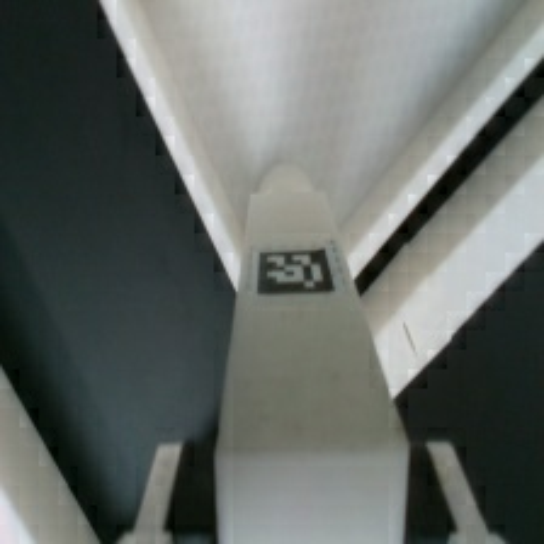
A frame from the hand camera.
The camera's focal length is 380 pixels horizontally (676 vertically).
Operator: What is the depth value of pixel (503, 501)? Reply in plain English.
Robot: The estimated depth of pixel (503, 501) from the camera is 22.4 centimetres.
Operator: I want to know how far pixel (423, 207) is from the camera. Reply in plain English.
Robot: Seen from the camera, pixel (423, 207) lies at a depth of 19.3 centimetres.
Operator: Please tell me the depth of pixel (518, 418) as seen from the camera. Reply in plain English.
Robot: Measured from the camera, pixel (518, 418) is 21.5 centimetres away.
Operator: Which is more close to camera, pixel (428, 76) or pixel (146, 465)? Reply in plain English.
Robot: The nearer to the camera, of pixel (428, 76) and pixel (146, 465), is pixel (428, 76).
Operator: How far does the camera sit from pixel (195, 314)? Reply in plain English.
Robot: The estimated depth of pixel (195, 314) from the camera is 20.3 centimetres.
Operator: How far away from the viewer does pixel (227, 93) sit? Reply in plain English.
Robot: The scene depth at pixel (227, 93) is 18.0 centimetres.
